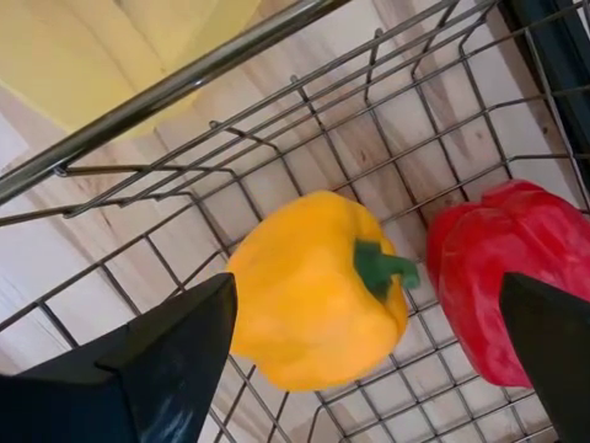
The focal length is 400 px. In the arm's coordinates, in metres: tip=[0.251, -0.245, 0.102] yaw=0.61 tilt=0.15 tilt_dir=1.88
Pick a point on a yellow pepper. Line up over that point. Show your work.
Yellow pepper: pixel (316, 289)
Spot straight below the gripper: (358, 255)
Gap right in the image ~ -0.015 m
Gap up in the image ~ -0.010 m
Image right, in the arm's axes = (cos(yaw), sin(yaw)) = (cos(0.61), sin(0.61)) = (0.820, 0.573)
Image up, in the arm's axes = (-sin(yaw), cos(yaw)) = (-0.573, 0.820)
Move = gap right * image right + gap up * image up = -0.015 * (0.820, 0.573) + (-0.010) * (-0.573, 0.820) = (-0.007, -0.017) m
Goal = tip + move = (0.251, -0.245) + (-0.007, -0.017) = (0.244, -0.262) m
Length of the move = sqrt((-0.007)**2 + (-0.017)**2) = 0.018 m
Lined up before moving (within 0.02 m)? 0.018 < 0.02, so yes
